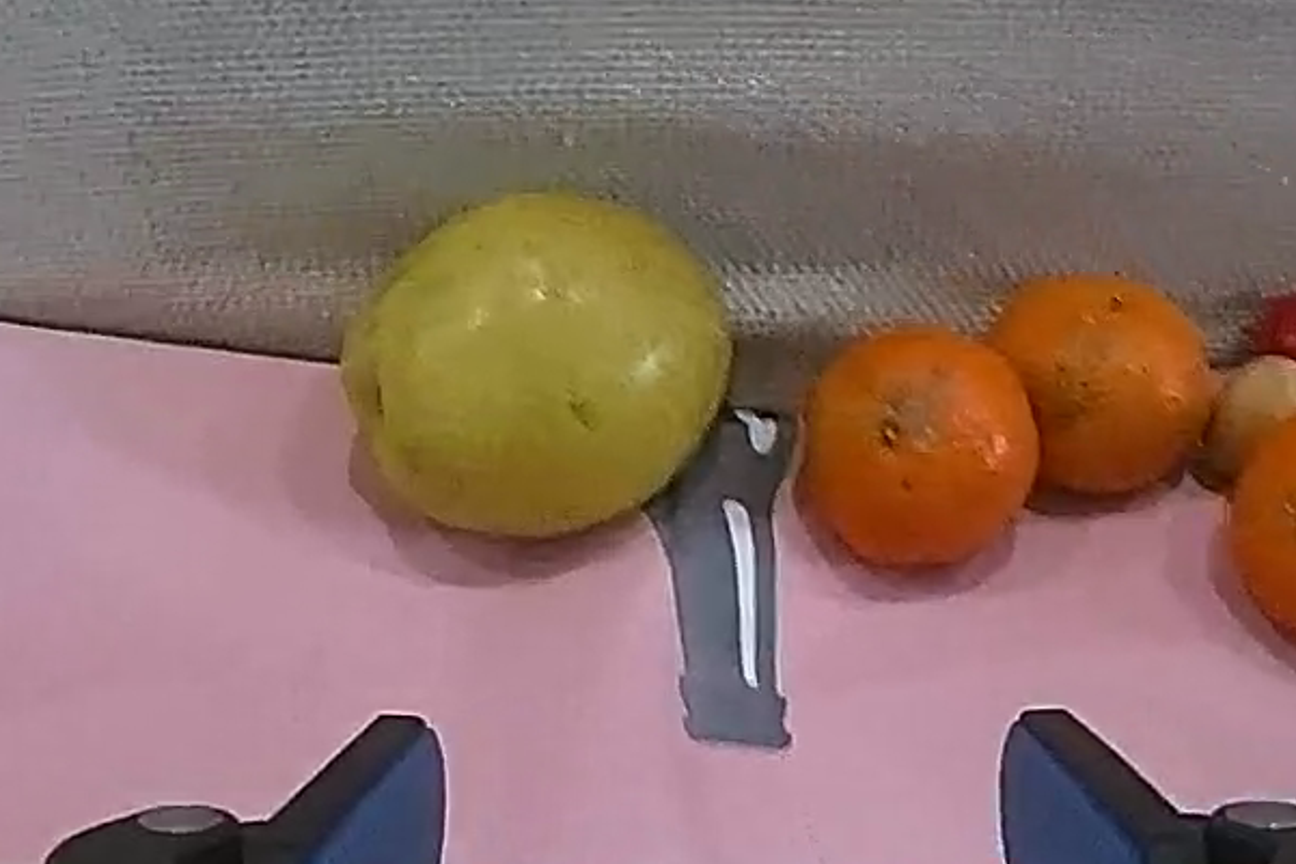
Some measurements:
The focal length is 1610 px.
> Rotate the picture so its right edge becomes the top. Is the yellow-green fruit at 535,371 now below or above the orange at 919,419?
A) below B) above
A) below
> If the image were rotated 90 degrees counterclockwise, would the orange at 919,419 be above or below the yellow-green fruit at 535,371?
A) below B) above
B) above
